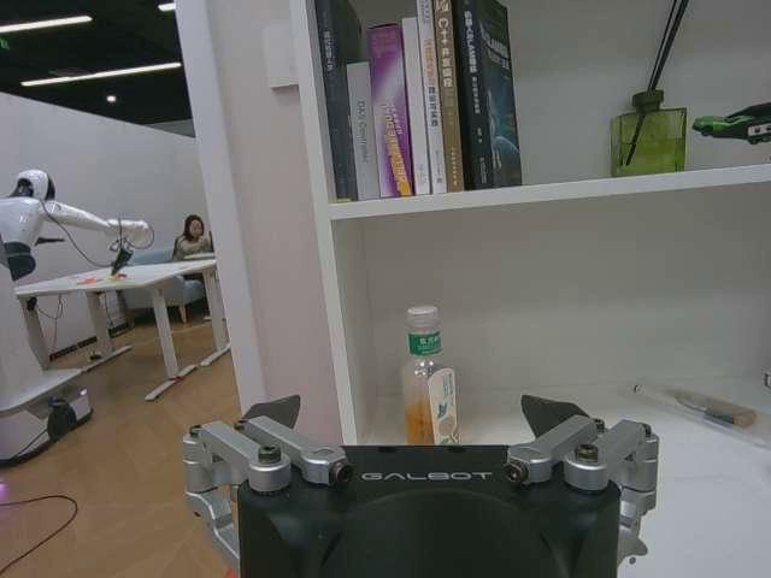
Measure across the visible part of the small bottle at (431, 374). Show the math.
Physical size: about 6.7 cm
Endpoints: (403, 376), (453, 373)
Size in the image = sqrt((453 - 403)^2 + (376 - 373)^2) = 50 px
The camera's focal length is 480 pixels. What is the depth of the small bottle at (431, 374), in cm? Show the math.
Depth = focal length * physical size / size in the image = 480 * 6.7 / 50 = 64.3 cm
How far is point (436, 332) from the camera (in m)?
0.60
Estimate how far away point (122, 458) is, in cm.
228.7
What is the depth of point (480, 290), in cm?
79.7
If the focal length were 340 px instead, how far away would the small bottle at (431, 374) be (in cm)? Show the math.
Depth = focal length * physical size / size in the image = 340 * 6.7 / 50 = 45.6 cm
